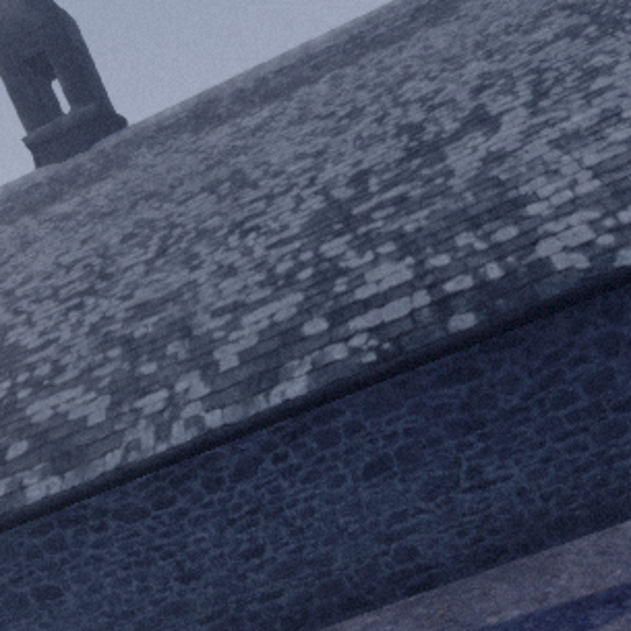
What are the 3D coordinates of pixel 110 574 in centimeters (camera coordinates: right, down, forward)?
(-268, 341, 840)

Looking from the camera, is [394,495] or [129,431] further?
[129,431]

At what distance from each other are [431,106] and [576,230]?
421 cm

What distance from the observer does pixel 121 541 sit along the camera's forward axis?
8377mm

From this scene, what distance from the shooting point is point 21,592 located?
28.1 ft

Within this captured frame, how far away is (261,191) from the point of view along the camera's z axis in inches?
460

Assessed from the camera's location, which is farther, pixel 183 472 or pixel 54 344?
pixel 54 344

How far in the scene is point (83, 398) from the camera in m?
9.47

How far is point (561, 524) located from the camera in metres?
7.67

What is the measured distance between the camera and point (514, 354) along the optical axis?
7761 mm

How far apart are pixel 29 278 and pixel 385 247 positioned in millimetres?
6975

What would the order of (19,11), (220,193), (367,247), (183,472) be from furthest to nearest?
(19,11), (220,193), (367,247), (183,472)

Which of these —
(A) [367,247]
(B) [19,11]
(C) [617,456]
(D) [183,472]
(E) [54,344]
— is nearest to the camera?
(C) [617,456]

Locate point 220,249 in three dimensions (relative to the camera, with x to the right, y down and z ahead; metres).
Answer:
(-1.47, -0.95, 10.91)

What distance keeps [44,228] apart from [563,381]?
34.7 feet

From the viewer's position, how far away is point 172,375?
9.11 meters

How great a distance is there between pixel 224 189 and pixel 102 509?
6.14 metres

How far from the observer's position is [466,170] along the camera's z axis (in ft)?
32.1

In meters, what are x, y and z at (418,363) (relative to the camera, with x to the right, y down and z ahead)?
(1.23, 0.59, 7.73)

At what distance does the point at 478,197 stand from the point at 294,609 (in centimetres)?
600

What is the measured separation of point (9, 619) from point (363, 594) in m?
4.78

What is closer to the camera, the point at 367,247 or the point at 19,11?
the point at 367,247

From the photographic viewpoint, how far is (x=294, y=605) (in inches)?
318
